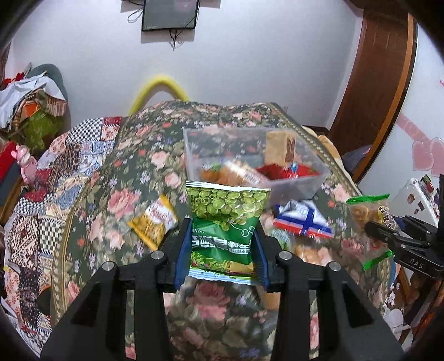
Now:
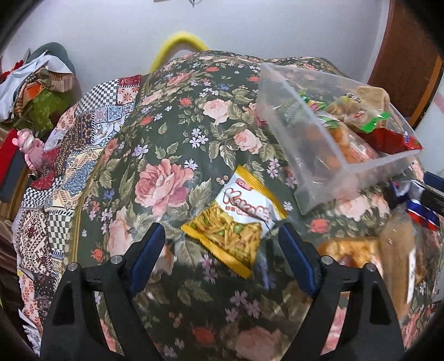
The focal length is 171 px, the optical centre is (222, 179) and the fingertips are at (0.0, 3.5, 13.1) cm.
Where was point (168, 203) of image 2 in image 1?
[123, 212]
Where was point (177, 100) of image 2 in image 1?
[137, 151]
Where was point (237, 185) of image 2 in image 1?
[157, 203]
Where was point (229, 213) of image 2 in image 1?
[151, 217]
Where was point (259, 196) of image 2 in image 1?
[165, 209]
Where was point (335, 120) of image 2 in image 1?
[220, 165]
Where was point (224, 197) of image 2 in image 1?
[149, 209]
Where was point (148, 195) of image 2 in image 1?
[114, 207]
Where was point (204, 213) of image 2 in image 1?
[139, 217]
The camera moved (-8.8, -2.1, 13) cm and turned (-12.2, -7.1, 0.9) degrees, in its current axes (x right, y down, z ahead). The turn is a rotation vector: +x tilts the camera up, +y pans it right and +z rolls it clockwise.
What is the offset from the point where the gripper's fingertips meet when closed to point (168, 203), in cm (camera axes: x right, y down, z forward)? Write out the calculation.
Match in image 1: (123, 212)
Lens distortion: too large to triangulate
Depth ≈ 15.9 cm
Right of the camera ≈ -5.3 cm
Down from the camera ≈ 2.4 cm
From the fingertips = (right, down, depth) - fingertips = (-5.3, 2.4, 15.9) - (0.0, 3.5, 13.1) = (-5.3, -1.1, 2.8) cm
If I closed now, would that point be between the fingertips? no
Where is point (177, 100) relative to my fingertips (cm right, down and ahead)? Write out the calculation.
Match in image 1: (137, 151)
Lens distortion: too large to triangulate
Depth ≈ 23.0 cm
Right of the camera ≈ -6.8 cm
Down from the camera ≈ -11.8 cm
From the fingertips = (right, down, depth) - fingertips = (-6.8, -11.8, 23.0) - (0.0, 3.5, 13.1) = (-6.8, -15.3, 9.9) cm
If I closed now, would that point be between the fingertips? no
